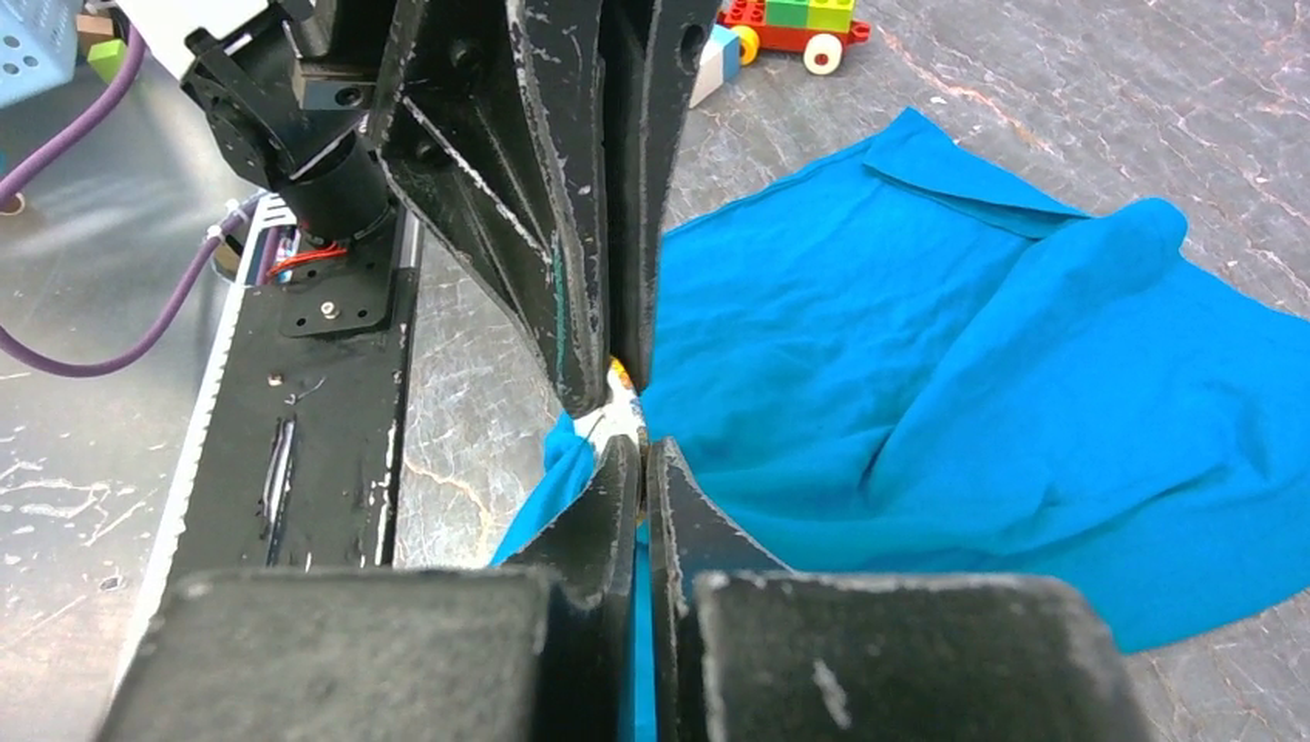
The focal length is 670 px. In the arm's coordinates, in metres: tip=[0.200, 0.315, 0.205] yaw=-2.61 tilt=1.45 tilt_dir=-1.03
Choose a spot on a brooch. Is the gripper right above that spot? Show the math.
Brooch: at (621, 415)
Spot straight below the gripper: (675, 627)
Error right in the image ≈ -0.005 m
Error up in the image ≈ 0.007 m
Image right, in the arm's axes = (cos(yaw), sin(yaw)) = (cos(-2.61), sin(-2.61)) = (-0.862, -0.507)
Image up, in the arm's axes = (-sin(yaw), cos(yaw)) = (0.507, -0.862)
Move = error right · image right + error up · image up = -0.005 · (-0.862, -0.507) + 0.007 · (0.507, -0.862) = (0.008, -0.003) m
Goal = tip + move = (0.200, 0.315) + (0.008, -0.003) = (0.208, 0.312) m
Distance to move = √(0.008² + (-0.003)²) = 0.009 m
Lined up (within 0.02 m)? 0.009 < 0.02, so yes
